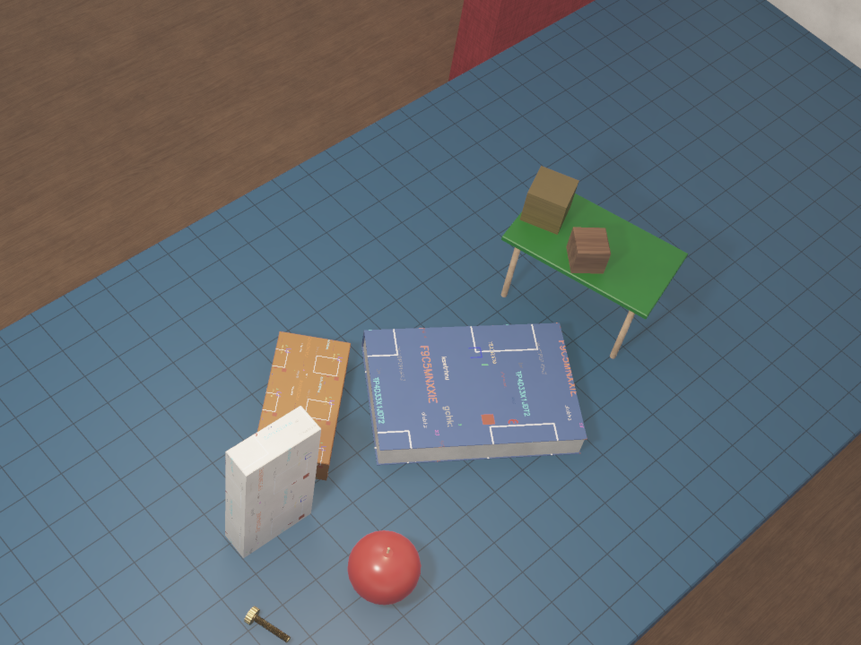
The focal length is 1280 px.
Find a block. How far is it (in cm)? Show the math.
Position in the image: (588, 250)
Edges: (588, 227), (588, 272)
Apparent size = 272 − 227 = 45 px
Real size ≈ 5.3 cm
Distance from the camera = focal length × real size / apparent size = 1280 × 5.3 / 45 = 150.8 cm
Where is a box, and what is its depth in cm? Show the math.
Position in the image: (271, 480)
Edges: (225, 511), (318, 448)
Apparent size = √((318 − 225)² + (511 − 448)²) = 112 px
Real size ≈ 12.1 cm
Distance from the camera = focal length × real size / apparent size = 1280 × 12.1 / 112 = 138.3 cm
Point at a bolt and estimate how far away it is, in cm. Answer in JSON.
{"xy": [264, 623], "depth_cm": 133.0}
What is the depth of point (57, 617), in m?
1.317
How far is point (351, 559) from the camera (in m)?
1.345
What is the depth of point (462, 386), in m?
1.508
